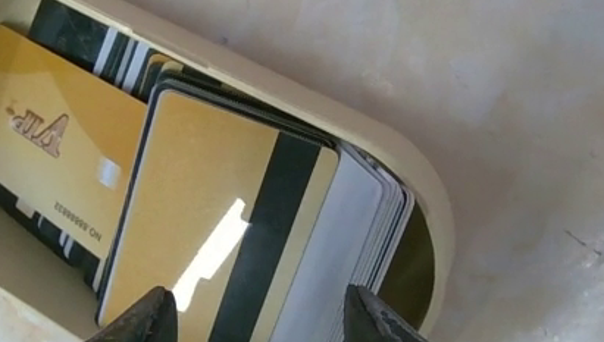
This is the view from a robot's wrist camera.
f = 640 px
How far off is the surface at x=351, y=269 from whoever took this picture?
16.2 centimeters
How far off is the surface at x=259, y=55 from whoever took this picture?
21.2 centimeters
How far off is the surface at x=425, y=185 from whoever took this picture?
16.6 centimeters
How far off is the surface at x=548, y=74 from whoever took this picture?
18.5 centimeters
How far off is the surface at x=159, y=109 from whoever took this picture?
18.2 centimeters
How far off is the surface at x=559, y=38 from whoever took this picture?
18.2 centimeters
